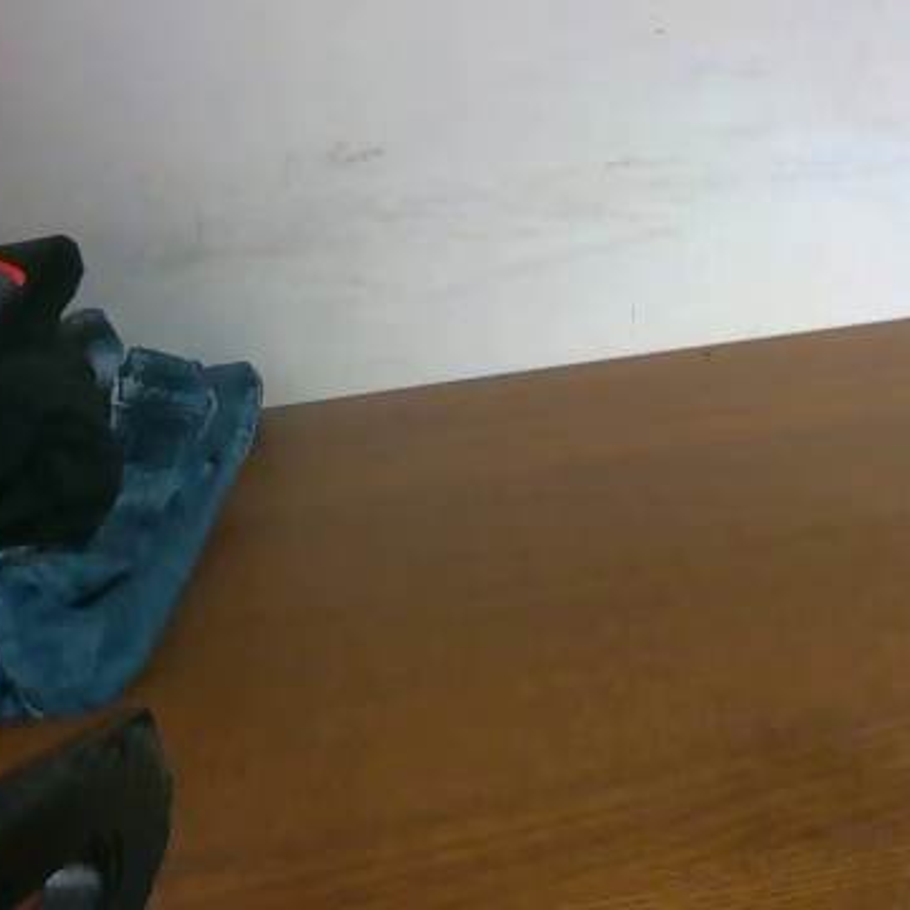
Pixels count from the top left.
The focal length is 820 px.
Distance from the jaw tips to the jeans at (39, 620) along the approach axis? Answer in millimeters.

The jeans at (39, 620): 206 mm.

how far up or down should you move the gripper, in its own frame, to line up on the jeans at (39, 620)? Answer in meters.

Move 0.138 m down.

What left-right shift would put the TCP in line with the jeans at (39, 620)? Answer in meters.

Something like 0.224 m left.

